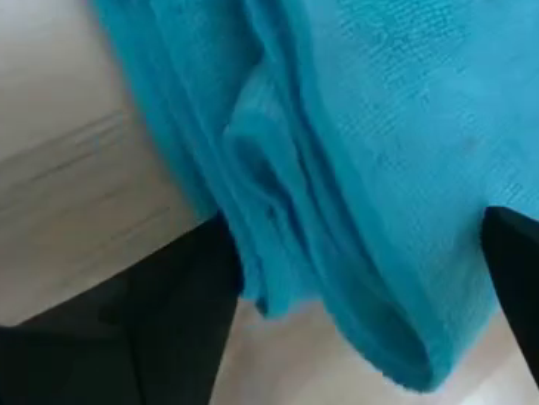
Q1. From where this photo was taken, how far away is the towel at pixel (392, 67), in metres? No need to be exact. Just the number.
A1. 0.10

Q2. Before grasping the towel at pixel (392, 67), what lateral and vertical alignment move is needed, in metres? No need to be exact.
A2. right by 0.01 / up by 0.04

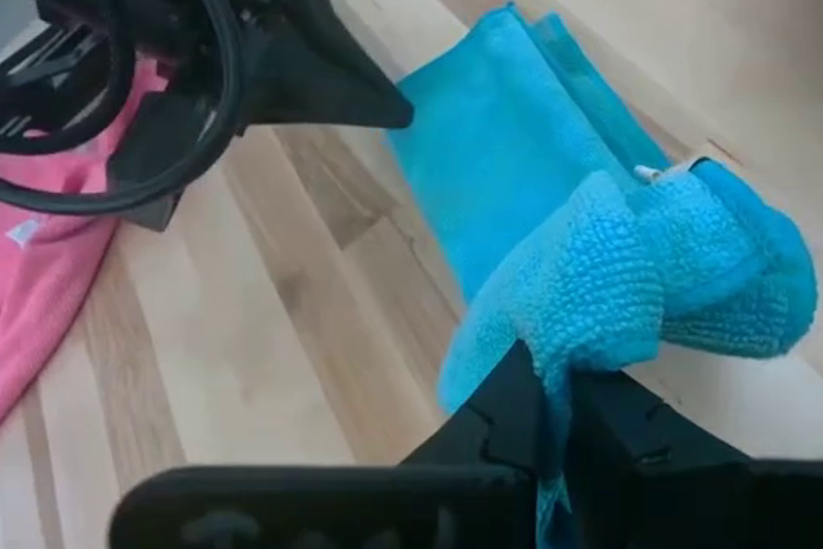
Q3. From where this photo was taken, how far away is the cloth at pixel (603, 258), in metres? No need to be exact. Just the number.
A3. 0.09

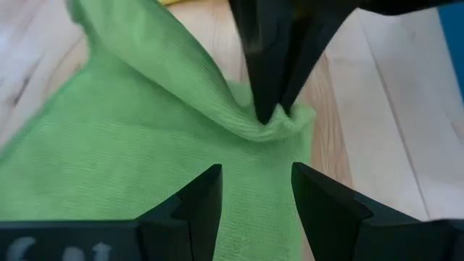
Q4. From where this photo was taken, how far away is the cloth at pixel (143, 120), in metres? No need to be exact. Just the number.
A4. 0.18

